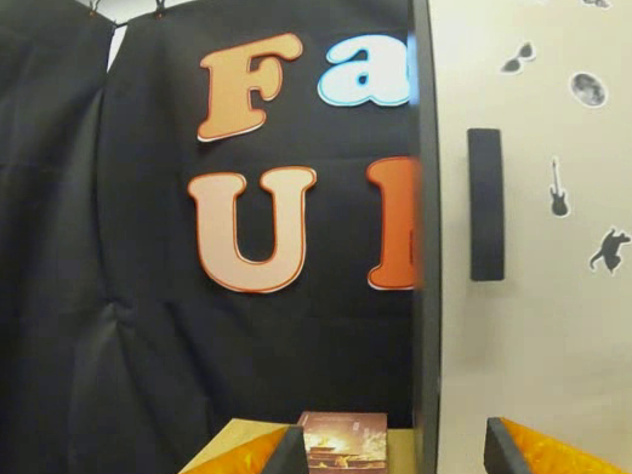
The surface at (277, 416) from the surface at (326, 384), distance (millimeters)?

191

I'd like the distance from the camera to the surface at (453, 56). Use millimeters.

325

Please tell me the depth of the surface at (326, 384) as seen from the camera. Use millimeters.

857

